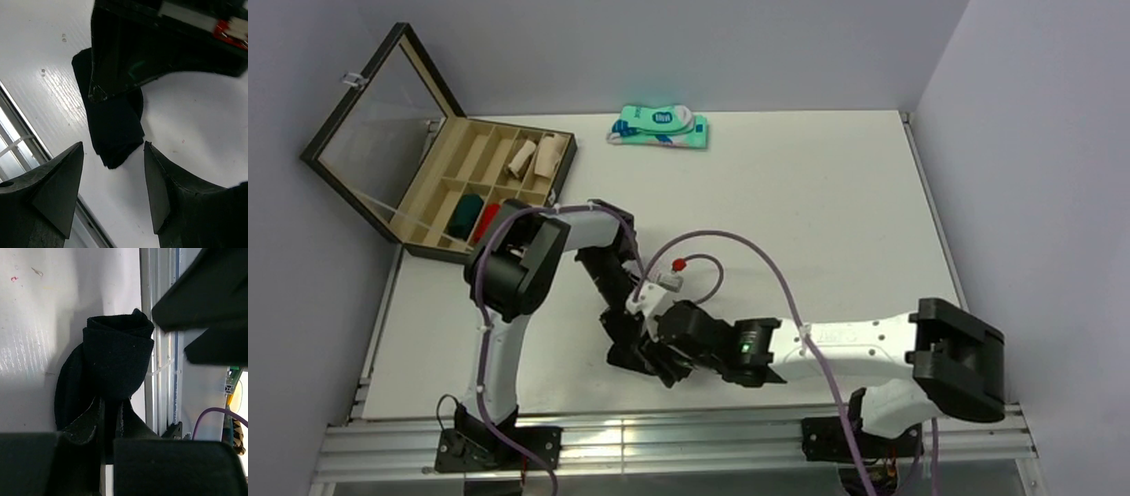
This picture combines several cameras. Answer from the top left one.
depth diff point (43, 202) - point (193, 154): -5.2 inches
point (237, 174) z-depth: 8.2 inches
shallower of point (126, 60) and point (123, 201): point (126, 60)
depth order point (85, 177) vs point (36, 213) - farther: point (85, 177)
